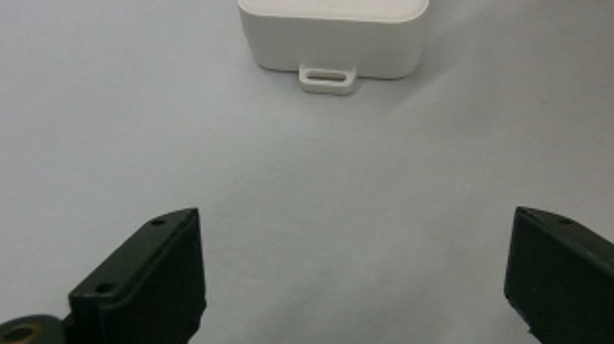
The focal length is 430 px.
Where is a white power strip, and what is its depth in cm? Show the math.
Pixel: (333, 18)
Endpoints: (245, 30), (424, 30)
Size in pixels = 424 - 245 = 179 px
Real size ≈ 6.6 cm
Depth = focal length · real size / size in pixels = 430 · 6.6 / 179 = 15.9 cm
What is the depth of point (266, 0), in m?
0.16
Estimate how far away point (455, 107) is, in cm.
16.2
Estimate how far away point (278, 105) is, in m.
0.17
